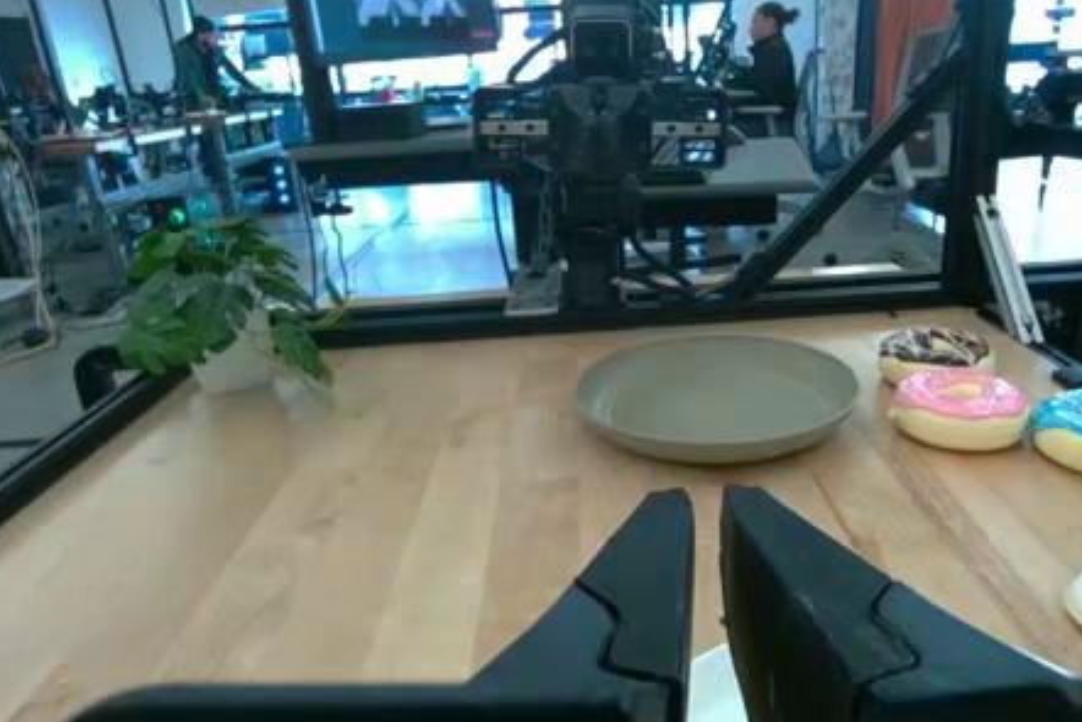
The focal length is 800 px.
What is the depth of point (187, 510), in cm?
50.2
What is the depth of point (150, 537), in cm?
47.5
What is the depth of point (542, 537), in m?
0.454
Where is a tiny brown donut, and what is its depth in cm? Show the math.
Pixel: (919, 348)
Opposite edges: (878, 357), (990, 345)
Apparent span = sqrt((990 - 878)^2 + (357 - 345)^2) = 113 px
Actual span ≈ 8.6 cm
Depth = focal length * actual span / apparent span = 800 * 8.6 / 113 = 60.9 cm
